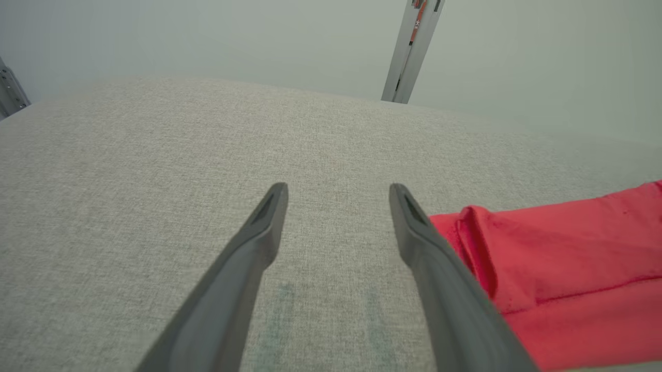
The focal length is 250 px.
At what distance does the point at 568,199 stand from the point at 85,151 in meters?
0.439

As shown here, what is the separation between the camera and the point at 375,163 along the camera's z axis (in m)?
0.238

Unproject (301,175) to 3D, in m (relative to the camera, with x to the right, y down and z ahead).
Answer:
(-0.024, -0.002, 0.210)

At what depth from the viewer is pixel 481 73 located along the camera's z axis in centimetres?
62.0

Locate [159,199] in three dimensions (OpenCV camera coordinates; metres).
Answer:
(-0.121, 0.015, 0.174)

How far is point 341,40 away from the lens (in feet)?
1.861

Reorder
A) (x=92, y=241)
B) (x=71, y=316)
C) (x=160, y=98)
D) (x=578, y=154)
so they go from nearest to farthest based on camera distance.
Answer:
(x=71, y=316), (x=92, y=241), (x=160, y=98), (x=578, y=154)

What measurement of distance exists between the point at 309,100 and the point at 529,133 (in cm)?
31.3

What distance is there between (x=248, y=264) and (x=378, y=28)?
2.014ft

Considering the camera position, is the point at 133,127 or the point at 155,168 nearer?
the point at 155,168

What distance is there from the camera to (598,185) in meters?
0.261

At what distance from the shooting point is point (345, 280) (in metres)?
0.151

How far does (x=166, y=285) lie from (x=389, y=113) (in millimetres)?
291

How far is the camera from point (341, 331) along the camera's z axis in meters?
0.131

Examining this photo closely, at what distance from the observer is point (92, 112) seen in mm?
247

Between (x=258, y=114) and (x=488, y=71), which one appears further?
(x=488, y=71)

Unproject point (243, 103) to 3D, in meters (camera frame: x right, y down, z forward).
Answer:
(-0.104, -0.089, 0.297)

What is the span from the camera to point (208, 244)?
0.155 m

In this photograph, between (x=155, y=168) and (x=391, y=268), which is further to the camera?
(x=155, y=168)

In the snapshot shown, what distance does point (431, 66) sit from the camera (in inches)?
23.98

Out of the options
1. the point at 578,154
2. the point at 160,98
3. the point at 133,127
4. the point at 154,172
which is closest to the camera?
the point at 154,172

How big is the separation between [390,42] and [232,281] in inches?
24.82

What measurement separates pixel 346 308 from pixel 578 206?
7.94 inches
